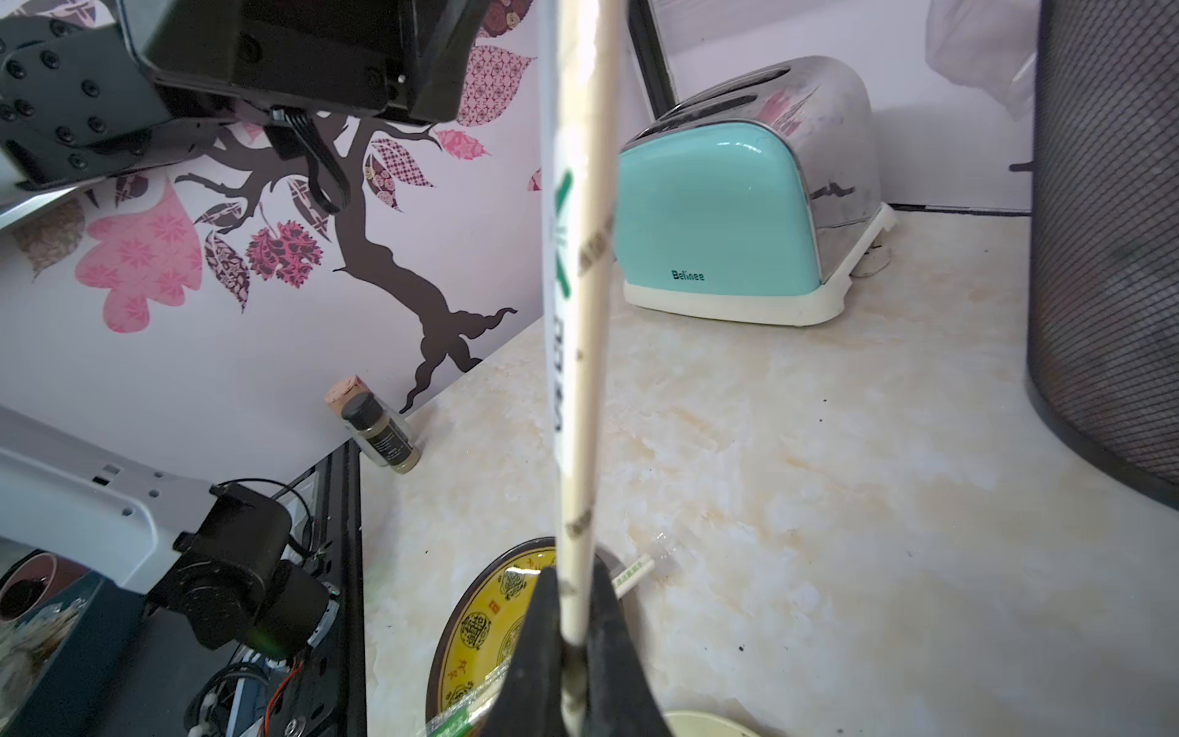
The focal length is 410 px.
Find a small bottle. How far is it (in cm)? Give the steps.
Location: (366, 416)
Edge pixels: (350, 399), (415, 463)
Size in pixels = sqrt((415 - 350)^2 + (463 - 399)^2) = 91 px
Real size: about 11.1 cm
Distance from the camera = focal length * real size / size in pixels = 410 * 11.1 / 91 = 50.0 cm
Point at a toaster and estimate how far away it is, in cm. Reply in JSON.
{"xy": [751, 218], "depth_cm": 36.7}
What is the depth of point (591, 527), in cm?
7.1
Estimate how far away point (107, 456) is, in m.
0.298
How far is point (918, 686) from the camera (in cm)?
20.3
